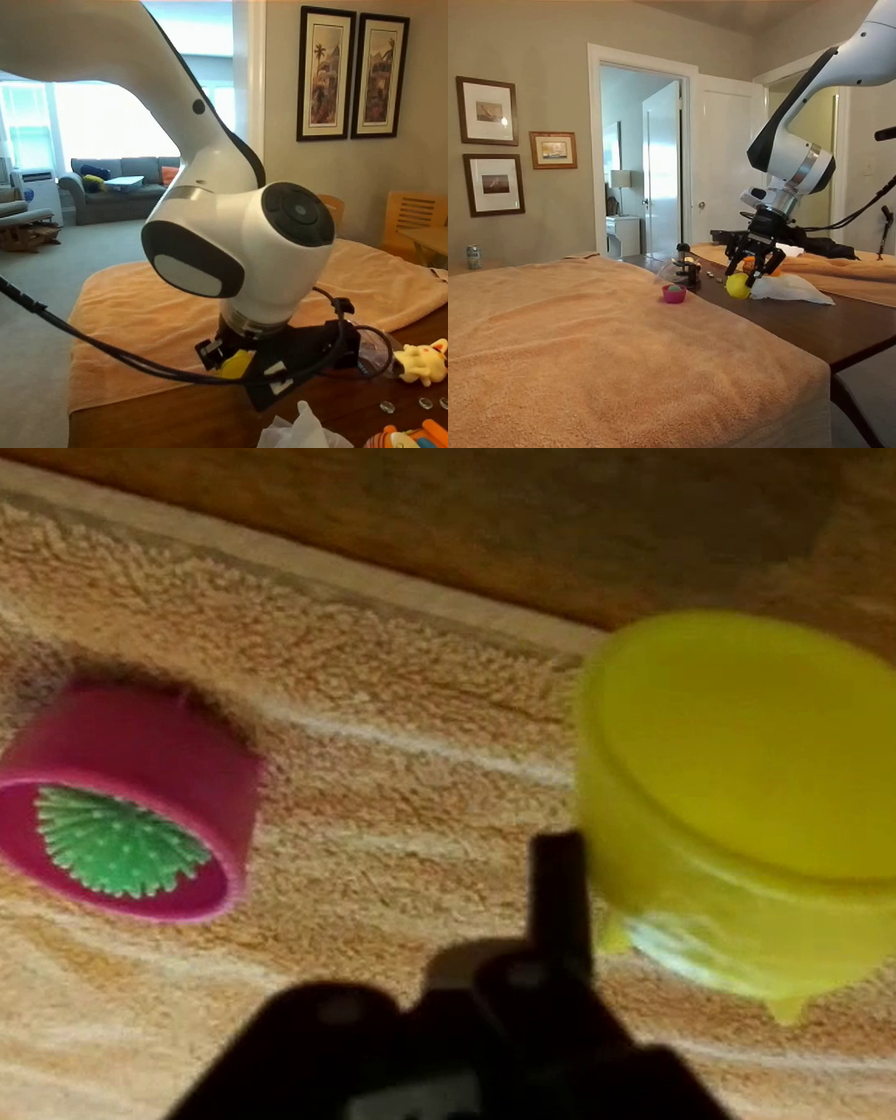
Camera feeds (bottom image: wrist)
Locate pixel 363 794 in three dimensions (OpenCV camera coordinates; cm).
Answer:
(-2.0, 0.2, 29.5)

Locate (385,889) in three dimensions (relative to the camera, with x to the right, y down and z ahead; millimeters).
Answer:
(-16, 29, 332)

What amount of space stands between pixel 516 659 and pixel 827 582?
6.2cm

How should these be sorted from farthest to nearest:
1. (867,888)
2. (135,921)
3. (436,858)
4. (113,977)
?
(113,977)
(135,921)
(436,858)
(867,888)

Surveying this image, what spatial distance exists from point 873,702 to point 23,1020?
402 millimetres

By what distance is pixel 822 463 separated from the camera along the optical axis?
7.36 inches

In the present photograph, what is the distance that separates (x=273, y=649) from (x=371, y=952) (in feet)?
0.45

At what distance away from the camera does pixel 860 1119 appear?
38.3 centimetres

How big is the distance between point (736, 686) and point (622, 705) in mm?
17

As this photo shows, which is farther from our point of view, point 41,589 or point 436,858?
point 436,858

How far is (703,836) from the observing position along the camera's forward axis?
143 millimetres

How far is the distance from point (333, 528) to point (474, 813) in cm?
8.7

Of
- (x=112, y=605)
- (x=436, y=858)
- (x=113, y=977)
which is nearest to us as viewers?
(x=112, y=605)

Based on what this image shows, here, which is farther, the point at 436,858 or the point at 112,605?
the point at 436,858

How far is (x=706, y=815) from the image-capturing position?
0.478 ft

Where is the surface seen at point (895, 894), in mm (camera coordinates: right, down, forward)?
(53, 13, 139)

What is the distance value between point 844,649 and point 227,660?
5.45 inches

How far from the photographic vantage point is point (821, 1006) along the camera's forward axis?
12.84 inches

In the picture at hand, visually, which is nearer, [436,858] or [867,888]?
[867,888]

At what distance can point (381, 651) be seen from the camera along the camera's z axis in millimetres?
246

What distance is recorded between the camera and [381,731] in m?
0.27

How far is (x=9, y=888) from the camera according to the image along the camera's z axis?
384 mm

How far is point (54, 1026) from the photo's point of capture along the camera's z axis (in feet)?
1.57
